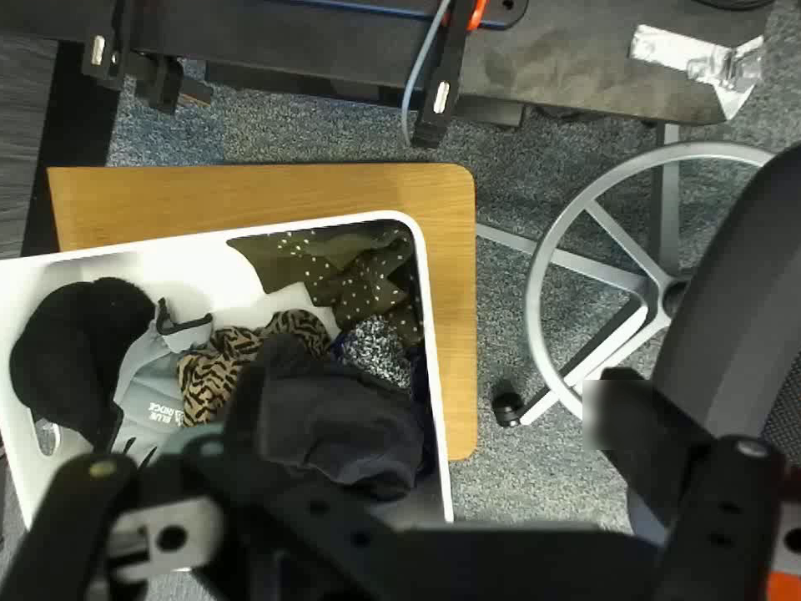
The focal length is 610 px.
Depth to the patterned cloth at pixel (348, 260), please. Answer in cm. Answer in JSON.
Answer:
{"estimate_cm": 55.7}
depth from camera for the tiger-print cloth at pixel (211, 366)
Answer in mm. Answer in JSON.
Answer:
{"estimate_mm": 606}
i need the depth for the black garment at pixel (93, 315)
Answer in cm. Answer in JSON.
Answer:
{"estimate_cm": 59.8}
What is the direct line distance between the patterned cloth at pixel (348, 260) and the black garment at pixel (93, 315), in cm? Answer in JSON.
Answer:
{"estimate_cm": 25.6}
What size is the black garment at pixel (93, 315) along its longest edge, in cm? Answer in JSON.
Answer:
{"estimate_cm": 14.6}
